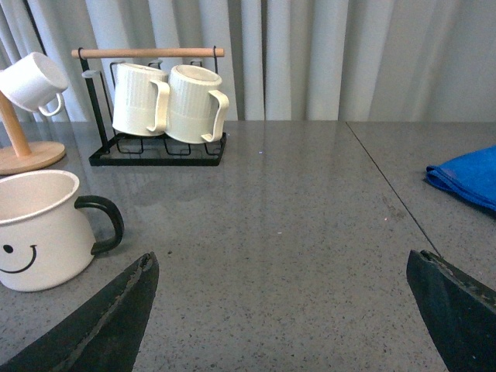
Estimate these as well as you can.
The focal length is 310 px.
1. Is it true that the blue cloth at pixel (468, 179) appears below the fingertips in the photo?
No.
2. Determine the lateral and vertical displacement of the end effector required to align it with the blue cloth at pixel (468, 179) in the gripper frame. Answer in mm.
It's 299 millimeters right and 132 millimeters down.
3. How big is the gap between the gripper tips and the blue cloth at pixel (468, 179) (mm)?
446 millimeters in a straight line.
